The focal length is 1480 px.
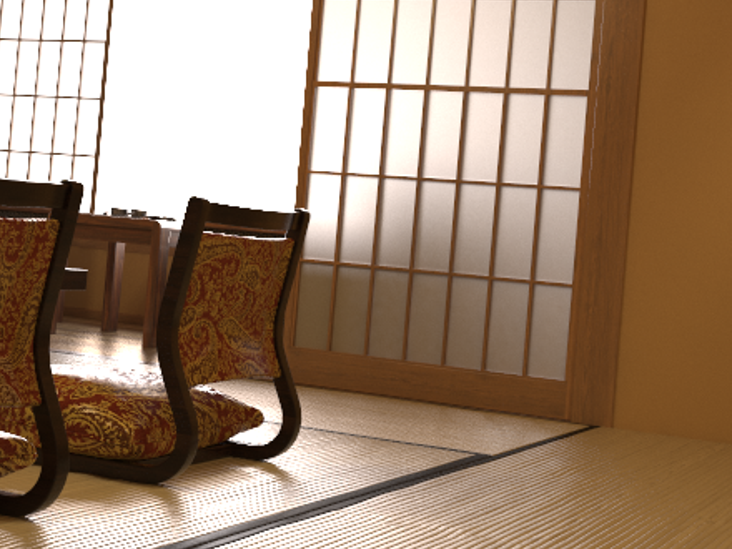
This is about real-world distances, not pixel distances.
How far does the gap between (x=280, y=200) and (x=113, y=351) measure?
8.20 metres

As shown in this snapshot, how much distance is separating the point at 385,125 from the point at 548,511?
6.97 ft

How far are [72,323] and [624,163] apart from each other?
10.2 ft

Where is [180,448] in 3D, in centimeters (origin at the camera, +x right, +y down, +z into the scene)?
(-34, 32, 274)

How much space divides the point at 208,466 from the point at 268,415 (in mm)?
944

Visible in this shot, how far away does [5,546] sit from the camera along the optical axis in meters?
2.15

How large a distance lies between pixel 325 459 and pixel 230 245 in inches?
25.8

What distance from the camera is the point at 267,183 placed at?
44.7 feet

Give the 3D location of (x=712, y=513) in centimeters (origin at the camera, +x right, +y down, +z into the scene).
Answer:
(70, 48, 308)

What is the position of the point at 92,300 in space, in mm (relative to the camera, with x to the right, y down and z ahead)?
(-1343, 127, 7184)

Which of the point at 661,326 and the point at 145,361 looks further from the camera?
the point at 145,361

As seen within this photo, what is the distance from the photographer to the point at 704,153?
173 inches

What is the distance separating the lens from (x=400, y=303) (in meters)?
7.18

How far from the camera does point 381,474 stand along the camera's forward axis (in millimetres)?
3160

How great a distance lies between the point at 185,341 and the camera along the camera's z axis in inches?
111

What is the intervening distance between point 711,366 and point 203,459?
1856 mm

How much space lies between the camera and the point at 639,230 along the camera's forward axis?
4.46 meters

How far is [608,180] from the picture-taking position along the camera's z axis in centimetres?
448

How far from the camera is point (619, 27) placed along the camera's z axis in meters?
4.47
